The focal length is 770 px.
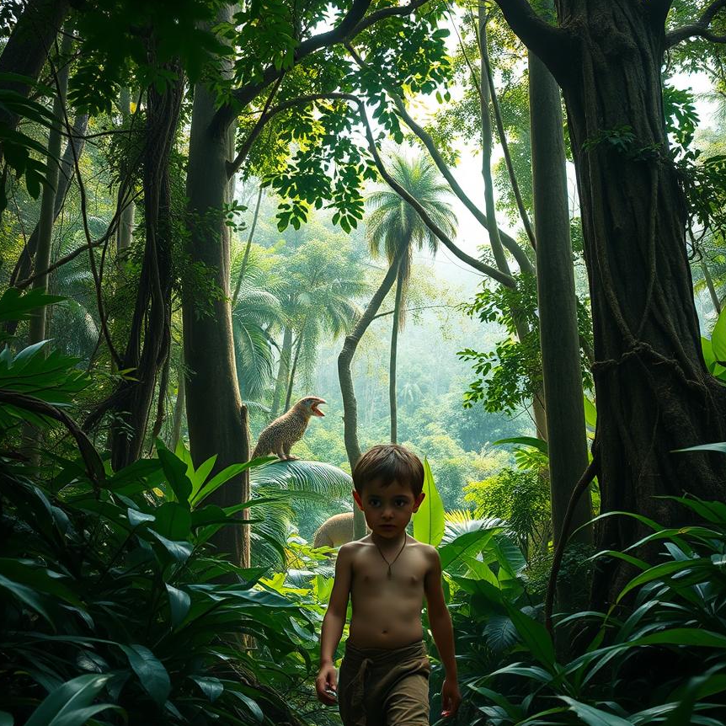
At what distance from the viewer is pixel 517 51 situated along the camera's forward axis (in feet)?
30.5

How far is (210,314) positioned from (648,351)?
2.48 m

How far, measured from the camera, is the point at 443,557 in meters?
4.08

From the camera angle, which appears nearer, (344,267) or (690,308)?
(690,308)

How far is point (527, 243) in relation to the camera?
1475 centimetres

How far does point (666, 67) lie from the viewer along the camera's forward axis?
773 centimetres

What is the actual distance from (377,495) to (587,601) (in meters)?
1.43

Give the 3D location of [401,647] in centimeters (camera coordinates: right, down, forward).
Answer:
(12, 87, 234)

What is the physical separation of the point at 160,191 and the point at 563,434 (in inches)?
94.9

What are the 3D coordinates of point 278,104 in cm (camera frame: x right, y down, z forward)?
(-55, -168, 505)

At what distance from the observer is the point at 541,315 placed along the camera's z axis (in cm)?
418

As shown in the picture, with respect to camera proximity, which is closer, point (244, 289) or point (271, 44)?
point (271, 44)

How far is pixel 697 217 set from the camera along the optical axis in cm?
349

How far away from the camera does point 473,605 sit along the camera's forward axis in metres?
3.64

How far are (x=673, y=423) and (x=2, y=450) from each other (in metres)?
2.27

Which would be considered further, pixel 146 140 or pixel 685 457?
pixel 146 140

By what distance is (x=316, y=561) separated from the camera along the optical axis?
14824mm

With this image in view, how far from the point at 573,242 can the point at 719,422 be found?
636cm

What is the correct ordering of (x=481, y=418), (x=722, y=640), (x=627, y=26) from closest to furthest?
(x=722, y=640)
(x=627, y=26)
(x=481, y=418)

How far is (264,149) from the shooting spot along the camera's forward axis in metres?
5.88

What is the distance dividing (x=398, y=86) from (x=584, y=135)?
2.23m

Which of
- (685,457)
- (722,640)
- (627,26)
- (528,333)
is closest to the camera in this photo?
(722,640)

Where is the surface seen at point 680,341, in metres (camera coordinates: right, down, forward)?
(1.23, -0.08, 2.96)
